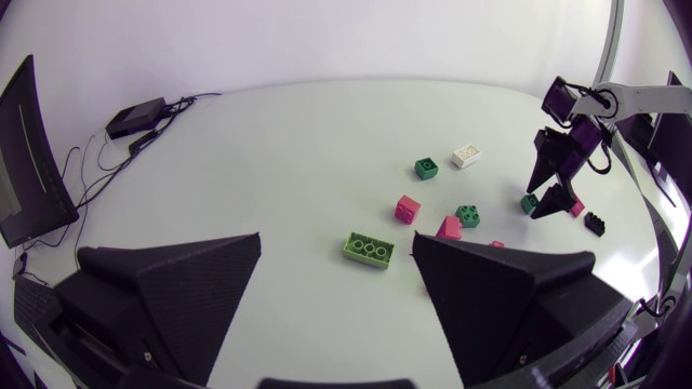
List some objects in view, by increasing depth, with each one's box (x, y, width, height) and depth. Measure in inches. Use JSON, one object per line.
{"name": "pink toy brick", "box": [436, 216, 26, 24], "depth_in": 10.9}
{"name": "light green toy brick", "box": [343, 232, 52, 37], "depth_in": 12.2}
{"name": "dark green toy brick", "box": [455, 205, 25, 23], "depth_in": 13.2}
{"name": "pink toy brick", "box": [395, 196, 26, 29], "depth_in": 13.5}
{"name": "dark green toy brick", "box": [521, 193, 17, 21], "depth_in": 13.6}
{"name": "dark green toy brick", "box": [415, 158, 23, 21], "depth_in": 16.4}
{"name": "white toy brick", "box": [452, 144, 29, 25], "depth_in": 17.3}
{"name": "black power adapter", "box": [106, 97, 59, 42], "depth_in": 22.6}

